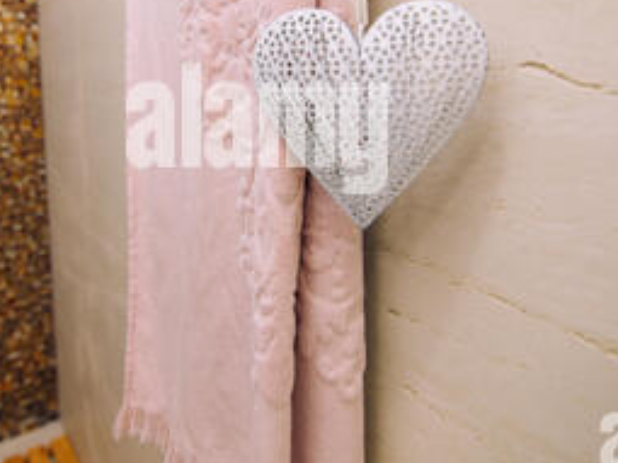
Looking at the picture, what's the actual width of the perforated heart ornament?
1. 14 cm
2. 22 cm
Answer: 1.
